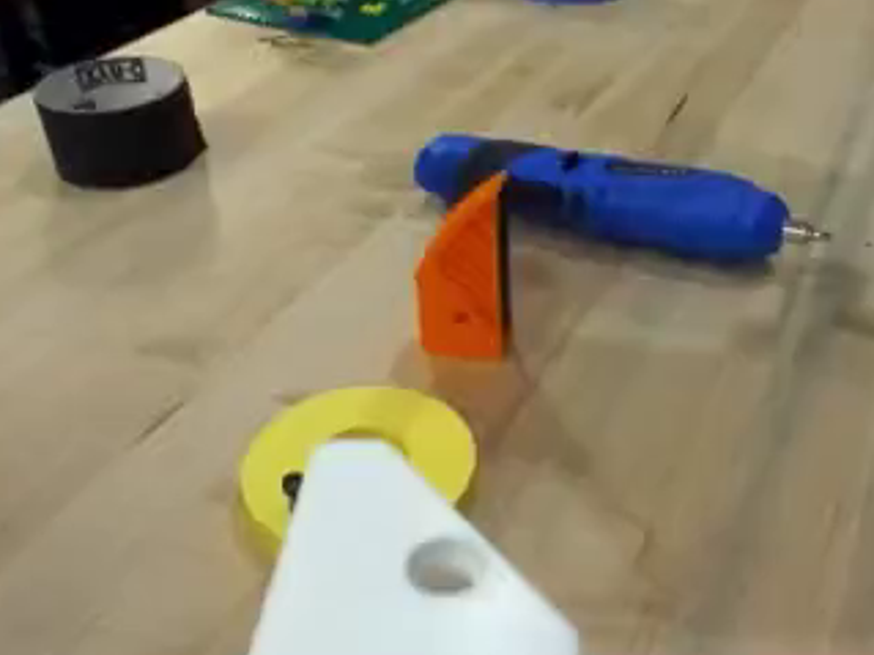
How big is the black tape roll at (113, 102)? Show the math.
Real size: about 8.1 cm
Opposite edges: (50, 142), (189, 101)
Size in pixels = sqrt((189 - 50)^2 + (142 - 101)^2) = 145 px
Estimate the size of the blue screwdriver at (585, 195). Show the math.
Real size: about 23.4 cm
Opposite edges: (415, 167), (828, 236)
Size in pixels = sqrt((828 - 415)^2 + (236 - 167)^2) = 419 px
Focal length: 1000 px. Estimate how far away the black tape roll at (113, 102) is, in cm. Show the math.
Distance from the camera = focal length * real size / size in pixels = 1000 * 8.1 / 145 = 55.9 cm
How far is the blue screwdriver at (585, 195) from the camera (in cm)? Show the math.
Distance from the camera = focal length * real size / size in pixels = 1000 * 23.4 / 419 = 55.8 cm
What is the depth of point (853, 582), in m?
0.361
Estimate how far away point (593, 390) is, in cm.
44.7
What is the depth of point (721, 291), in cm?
51.0
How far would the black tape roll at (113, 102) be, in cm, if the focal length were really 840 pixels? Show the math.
Distance from the camera = focal length * real size / size in pixels = 840 * 8.1 / 145 = 46.9 cm
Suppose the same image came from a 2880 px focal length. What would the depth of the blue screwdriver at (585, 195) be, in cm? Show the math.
Distance from the camera = focal length * real size / size in pixels = 2880 * 23.4 / 419 = 160.8 cm
